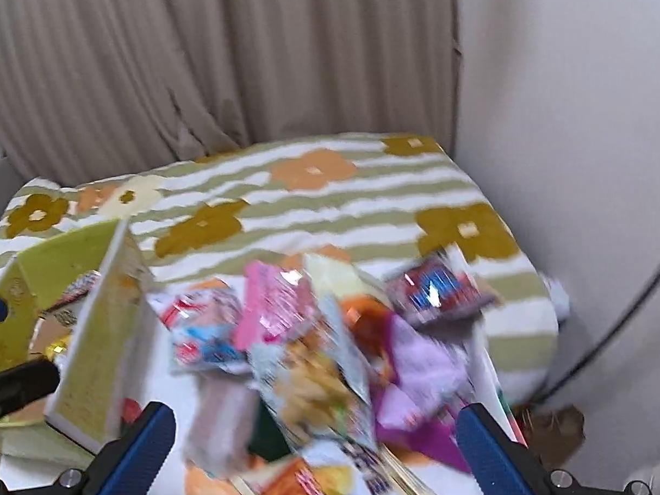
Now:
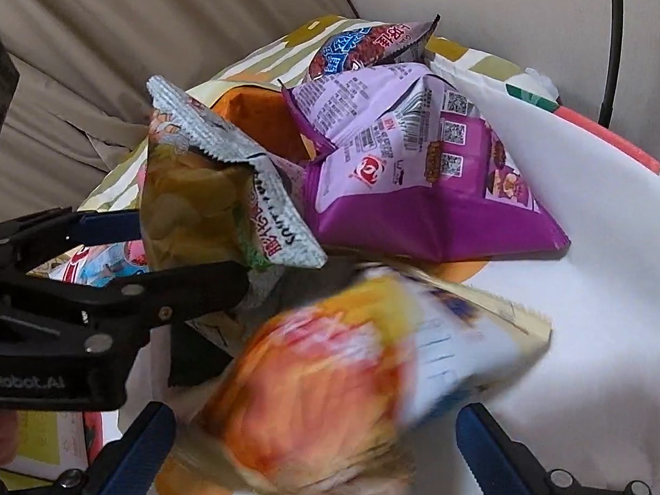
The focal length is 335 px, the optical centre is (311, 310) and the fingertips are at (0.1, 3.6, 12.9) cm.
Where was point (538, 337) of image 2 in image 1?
out of view
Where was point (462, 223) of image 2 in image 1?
[435, 441]
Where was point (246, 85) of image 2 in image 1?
[371, 296]
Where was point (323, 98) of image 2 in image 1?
[410, 350]
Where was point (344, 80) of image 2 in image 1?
[426, 347]
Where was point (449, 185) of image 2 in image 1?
[438, 425]
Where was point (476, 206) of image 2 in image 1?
[444, 438]
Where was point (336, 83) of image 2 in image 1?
[421, 348]
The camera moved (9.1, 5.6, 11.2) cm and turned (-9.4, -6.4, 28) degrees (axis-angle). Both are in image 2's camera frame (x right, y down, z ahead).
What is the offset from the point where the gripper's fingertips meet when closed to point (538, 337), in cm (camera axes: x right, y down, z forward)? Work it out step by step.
In image 1: out of view, so can't triangulate
Depth: about 12.6 cm
Right of the camera: about 10.3 cm
Down from the camera: about 1.2 cm
From the fingertips = (right, down, depth) - fingertips = (10.3, 1.2, 12.6) - (0.1, 3.6, 12.9) = (10.2, -2.4, -0.3) cm
Is that point where the fingertips would close? no
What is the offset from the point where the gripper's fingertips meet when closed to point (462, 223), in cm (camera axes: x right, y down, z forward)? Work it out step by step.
In image 1: (435, 441)
Lens distortion: too large to triangulate
Depth: about 15.8 cm
Right of the camera: about 7.9 cm
Down from the camera: about -4.6 cm
From the fingertips = (right, down, depth) - fingertips = (7.9, -4.6, 15.8) - (0.1, 3.6, 12.9) = (7.8, -8.2, 2.9) cm
Is that point where the fingertips would close? no
